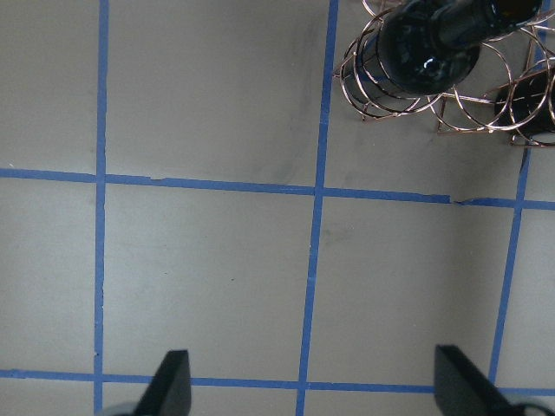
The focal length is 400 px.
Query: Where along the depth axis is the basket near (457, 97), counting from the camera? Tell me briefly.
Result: The basket near (457, 97) appears at a camera distance of 14.4 in.
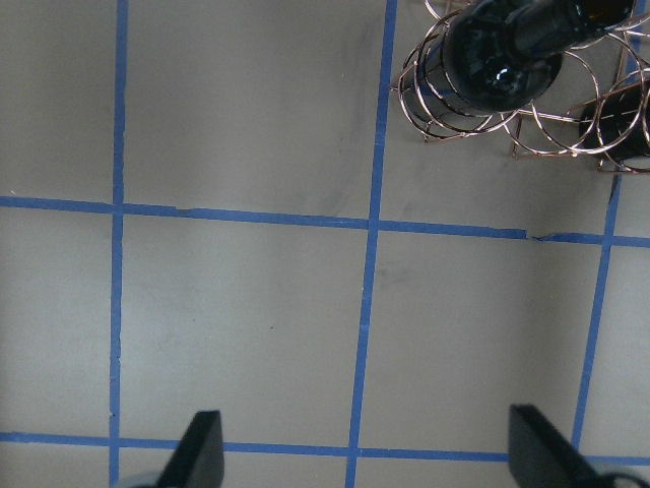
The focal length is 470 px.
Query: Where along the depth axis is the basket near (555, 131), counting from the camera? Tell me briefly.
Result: The basket near (555, 131) appears at a camera distance of 17.8 in.
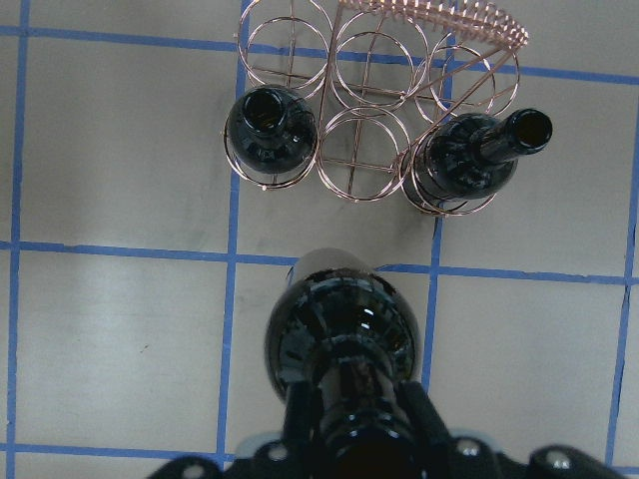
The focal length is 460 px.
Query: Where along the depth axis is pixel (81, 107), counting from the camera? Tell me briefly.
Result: Pixel (81, 107) appears at a camera distance of 20.2 in.
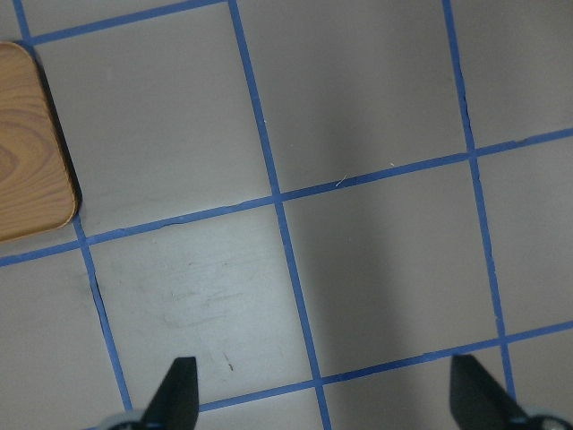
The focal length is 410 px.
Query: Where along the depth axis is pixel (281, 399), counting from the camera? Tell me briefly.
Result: Pixel (281, 399) appears at a camera distance of 20.7 in.
